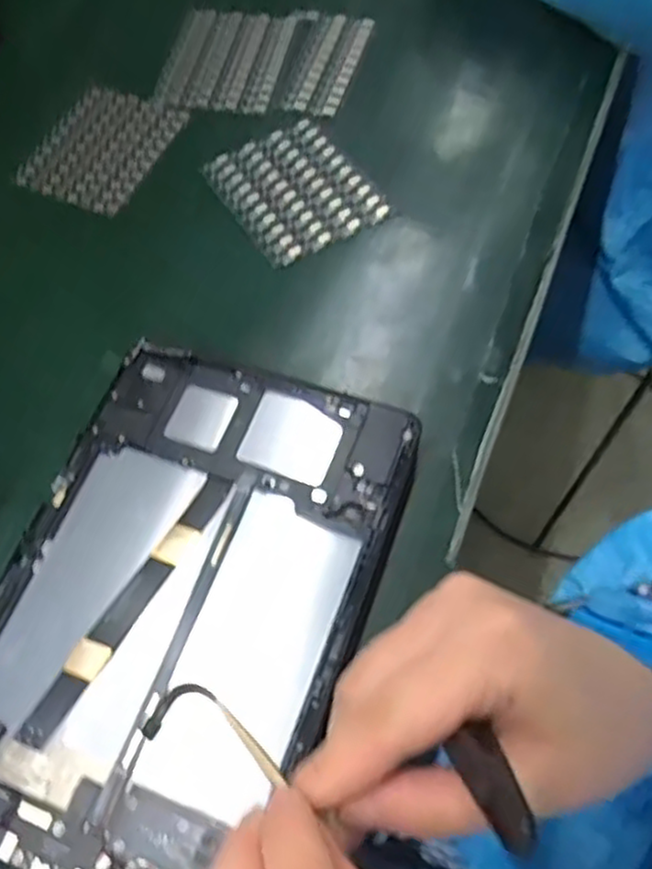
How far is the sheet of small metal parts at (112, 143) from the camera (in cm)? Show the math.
Edge pixels: (16, 184), (188, 115)
Real span ≈ 12.1 cm
Span in the image = √((188 − 16)² + (184 − 115)²) = 185 px
Focal length ≈ 730 px
Distance = focal length × real span / span in the image = 730 × 12.1 / 185 = 47.7 cm
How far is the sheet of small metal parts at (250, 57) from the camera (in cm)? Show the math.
Edge pixels: (168, 59), (357, 67)
Real span ≈ 12.8 cm
Span in the image = √((357 − 168)² + (67 − 59)²) = 189 px
Distance = focal length × real span / span in the image = 730 × 12.8 / 189 = 49.4 cm
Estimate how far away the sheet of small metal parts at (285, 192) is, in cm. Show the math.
Edge pixels: (203, 169), (390, 214)
Real span ≈ 11.7 cm
Span in the image = √((390 − 203)² + (214 − 169)²) = 192 px
Distance = focal length × real span / span in the image = 730 × 11.7 / 192 = 44.5 cm
